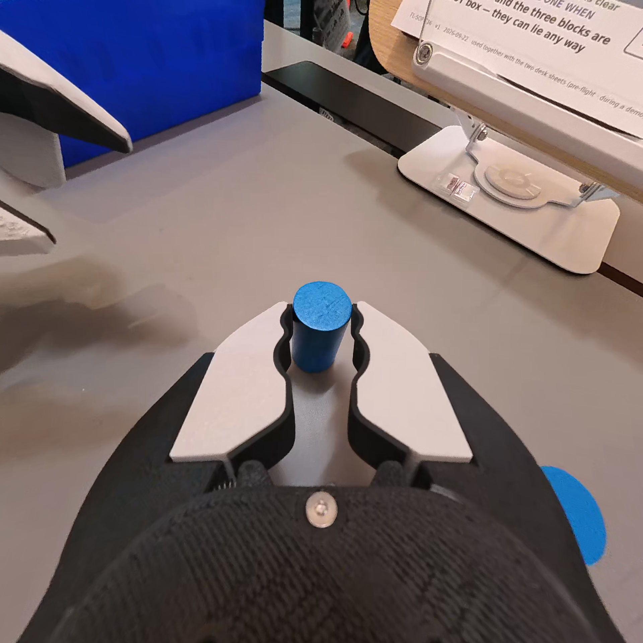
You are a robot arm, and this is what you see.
how much behind the blue cylinder seen at (322,323) is pixel (439,67) Roughly 6.1 cm farther from the camera.
Is pixel (348,130) nearer the camera than the grey table seen at (243,226), or is it the reverse? The grey table seen at (243,226) is closer to the camera.
Pixel (55,87) from the grey table seen at (243,226), distance? About 15.3 cm, straight-line.
